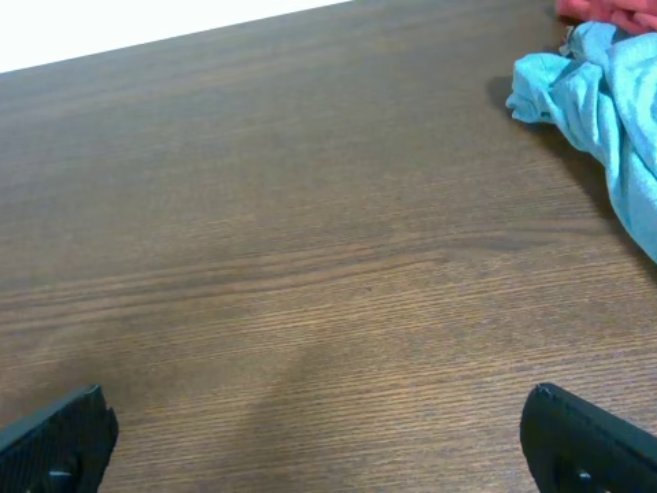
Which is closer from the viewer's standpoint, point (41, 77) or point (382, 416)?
point (382, 416)

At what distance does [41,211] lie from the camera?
356 millimetres

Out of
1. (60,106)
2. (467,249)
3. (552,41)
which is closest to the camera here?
(467,249)

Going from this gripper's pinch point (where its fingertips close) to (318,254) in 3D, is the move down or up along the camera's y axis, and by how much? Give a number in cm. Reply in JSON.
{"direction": "up", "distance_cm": 3.0}

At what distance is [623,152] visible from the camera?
0.27 metres

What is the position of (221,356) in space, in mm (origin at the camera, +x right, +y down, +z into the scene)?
(-60, 61, 246)

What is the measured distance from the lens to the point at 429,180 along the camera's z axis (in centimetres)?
31.7

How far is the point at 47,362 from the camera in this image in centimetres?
25.8

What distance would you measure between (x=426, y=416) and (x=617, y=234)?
0.16 meters

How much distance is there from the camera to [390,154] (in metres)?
0.34

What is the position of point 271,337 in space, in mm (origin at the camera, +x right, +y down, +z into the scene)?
(-32, 51, 250)

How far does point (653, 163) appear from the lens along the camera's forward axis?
0.837ft

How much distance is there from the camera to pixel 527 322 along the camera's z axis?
23.6cm

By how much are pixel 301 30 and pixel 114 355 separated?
415 mm

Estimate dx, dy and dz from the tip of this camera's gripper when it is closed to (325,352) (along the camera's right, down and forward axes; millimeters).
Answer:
(1, 23, 145)

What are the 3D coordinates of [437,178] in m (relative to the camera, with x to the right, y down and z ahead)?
(0.077, -0.048, 0.317)

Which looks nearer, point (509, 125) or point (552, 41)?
point (509, 125)

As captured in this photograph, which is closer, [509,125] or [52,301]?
[52,301]

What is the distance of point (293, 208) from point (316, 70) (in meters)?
0.20

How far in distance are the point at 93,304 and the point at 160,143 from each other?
174mm

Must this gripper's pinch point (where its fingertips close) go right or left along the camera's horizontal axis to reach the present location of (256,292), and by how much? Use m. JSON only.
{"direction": "left", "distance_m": 0.041}

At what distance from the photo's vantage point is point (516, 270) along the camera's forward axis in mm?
257

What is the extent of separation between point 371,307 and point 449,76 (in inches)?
10.09

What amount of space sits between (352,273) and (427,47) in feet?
0.95

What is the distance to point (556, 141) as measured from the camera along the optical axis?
12.86 inches

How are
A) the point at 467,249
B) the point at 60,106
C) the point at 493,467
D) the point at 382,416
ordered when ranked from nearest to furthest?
the point at 493,467 → the point at 382,416 → the point at 467,249 → the point at 60,106

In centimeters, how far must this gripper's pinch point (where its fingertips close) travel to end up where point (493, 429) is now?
14.2
